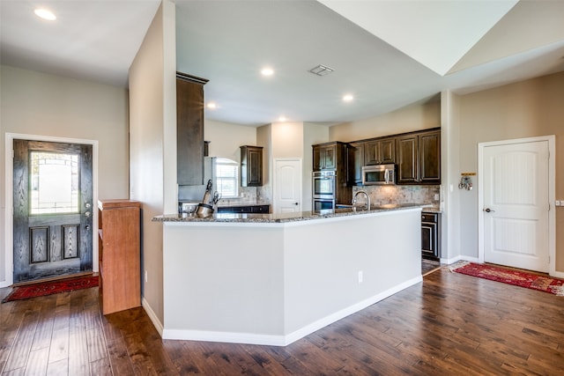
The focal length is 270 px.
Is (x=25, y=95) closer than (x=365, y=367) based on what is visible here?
No

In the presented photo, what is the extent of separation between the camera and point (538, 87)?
413 centimetres

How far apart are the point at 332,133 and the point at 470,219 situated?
3.71 metres

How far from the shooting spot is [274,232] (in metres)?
2.29

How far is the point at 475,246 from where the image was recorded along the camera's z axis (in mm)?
4781

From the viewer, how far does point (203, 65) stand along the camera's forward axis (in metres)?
3.67

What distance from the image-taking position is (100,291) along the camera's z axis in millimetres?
3463

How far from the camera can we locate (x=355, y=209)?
9.88 feet

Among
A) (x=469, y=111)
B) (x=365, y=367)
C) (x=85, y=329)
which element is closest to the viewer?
(x=365, y=367)

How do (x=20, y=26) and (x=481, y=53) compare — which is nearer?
(x=20, y=26)

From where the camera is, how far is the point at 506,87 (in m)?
4.43

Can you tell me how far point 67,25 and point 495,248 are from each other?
261 inches

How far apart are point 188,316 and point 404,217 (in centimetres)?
276

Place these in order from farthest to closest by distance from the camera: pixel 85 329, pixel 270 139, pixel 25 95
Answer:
pixel 270 139 → pixel 25 95 → pixel 85 329

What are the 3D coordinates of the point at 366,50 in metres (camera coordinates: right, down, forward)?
(1.01, -1.64, 3.27)

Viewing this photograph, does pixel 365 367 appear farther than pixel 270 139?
No

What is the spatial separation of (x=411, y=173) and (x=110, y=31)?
512 centimetres

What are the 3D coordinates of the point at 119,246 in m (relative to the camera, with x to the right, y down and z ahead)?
(-1.75, 0.63, 2.94)

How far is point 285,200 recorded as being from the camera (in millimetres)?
6750

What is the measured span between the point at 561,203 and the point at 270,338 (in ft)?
14.9

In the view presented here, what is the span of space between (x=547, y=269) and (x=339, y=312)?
3626mm

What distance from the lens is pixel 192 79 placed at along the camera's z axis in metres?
2.79

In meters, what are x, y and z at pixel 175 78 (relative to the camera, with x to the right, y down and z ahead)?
(-0.98, -1.01, 2.53)
